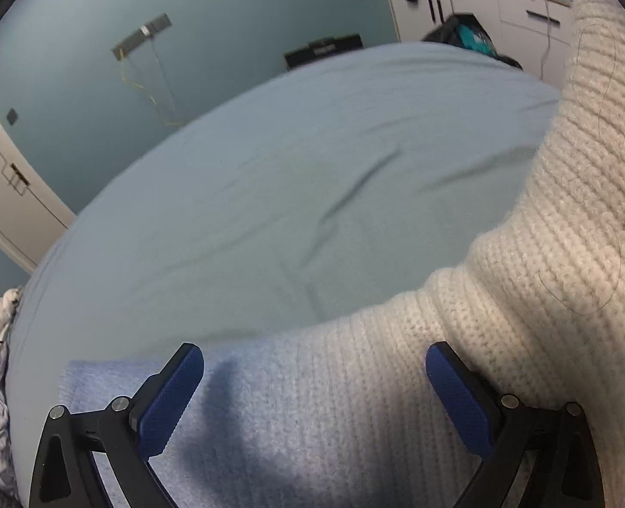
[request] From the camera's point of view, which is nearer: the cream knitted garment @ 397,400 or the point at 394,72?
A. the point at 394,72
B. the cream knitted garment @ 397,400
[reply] B.
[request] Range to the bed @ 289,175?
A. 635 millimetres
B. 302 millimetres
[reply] B.
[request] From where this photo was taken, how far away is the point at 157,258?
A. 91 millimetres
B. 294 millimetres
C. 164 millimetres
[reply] B.
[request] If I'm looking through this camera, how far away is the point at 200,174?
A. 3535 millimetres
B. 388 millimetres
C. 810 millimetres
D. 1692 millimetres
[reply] B.
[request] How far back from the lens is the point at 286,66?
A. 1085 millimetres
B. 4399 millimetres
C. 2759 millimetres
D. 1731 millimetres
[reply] A.
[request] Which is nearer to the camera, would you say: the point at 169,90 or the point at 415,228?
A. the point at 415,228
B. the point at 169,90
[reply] A.
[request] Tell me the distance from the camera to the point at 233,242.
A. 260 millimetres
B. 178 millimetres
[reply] A.
